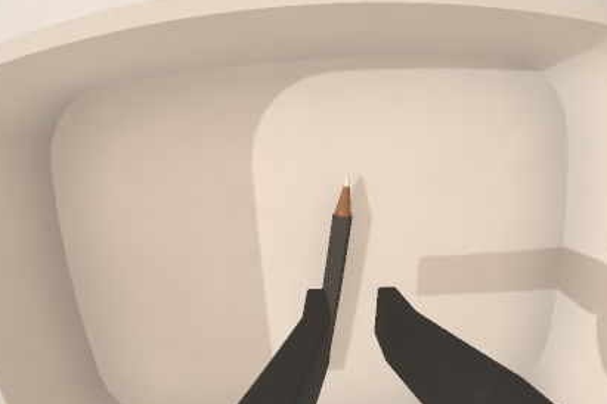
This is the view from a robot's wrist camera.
<question>Which horizontal and vertical shift centers the end effector on the bin at (225, 180)?
A) 4.9 cm to the right, 4.3 cm up B) 4.9 cm to the right, 4.3 cm down C) 4.9 cm to the left, 4.3 cm up D) 4.9 cm to the left, 4.3 cm down</question>
<answer>C) 4.9 cm to the left, 4.3 cm up</answer>
<question>Which horizontal and vertical shift centers the end effector on the pencil at (337, 252)?</question>
<answer>0.3 cm to the left, 1.4 cm up</answer>
<question>Which horizontal and vertical shift centers the end effector on the point at (406, 232)?
A) 2.9 cm to the left, 2.0 cm up B) 2.9 cm to the right, 2.0 cm down C) 2.9 cm to the left, 2.0 cm down D) 2.9 cm to the right, 2.0 cm up</question>
<answer>D) 2.9 cm to the right, 2.0 cm up</answer>
<question>Which horizontal and vertical shift centers the end effector on the point at (269, 170)?
A) 3.1 cm to the left, 4.7 cm up B) 3.1 cm to the left, 4.7 cm down C) 3.1 cm to the right, 4.7 cm up D) 3.1 cm to the right, 4.7 cm down</question>
<answer>A) 3.1 cm to the left, 4.7 cm up</answer>
<question>Along the tool's pointing axis, how far past the tip is the point at (269, 170)?
A) 2.4 cm B) 3.4 cm</question>
<answer>B) 3.4 cm</answer>
